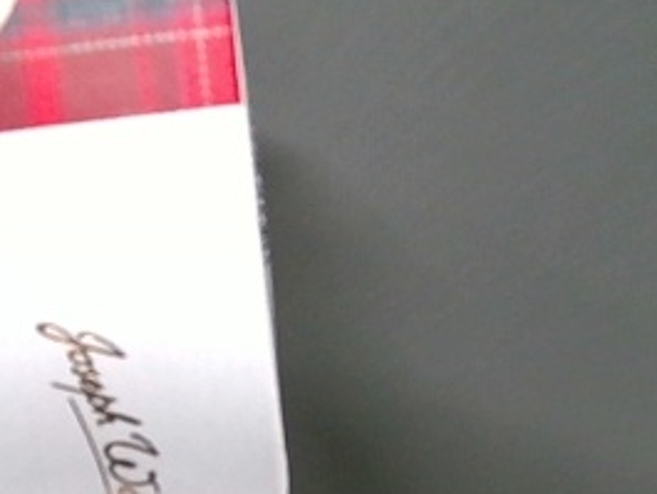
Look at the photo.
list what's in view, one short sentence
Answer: A white box-like package with a red tartan band and cursive script, on a plain grey surface.
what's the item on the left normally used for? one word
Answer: Packaging
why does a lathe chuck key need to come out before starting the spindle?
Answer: A key left in the chuck can be flung out at high speed and injure someone.
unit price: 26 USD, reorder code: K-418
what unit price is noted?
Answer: 26 USD
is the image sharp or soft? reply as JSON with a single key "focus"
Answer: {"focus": "soft"}
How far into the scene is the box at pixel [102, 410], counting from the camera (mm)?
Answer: 104
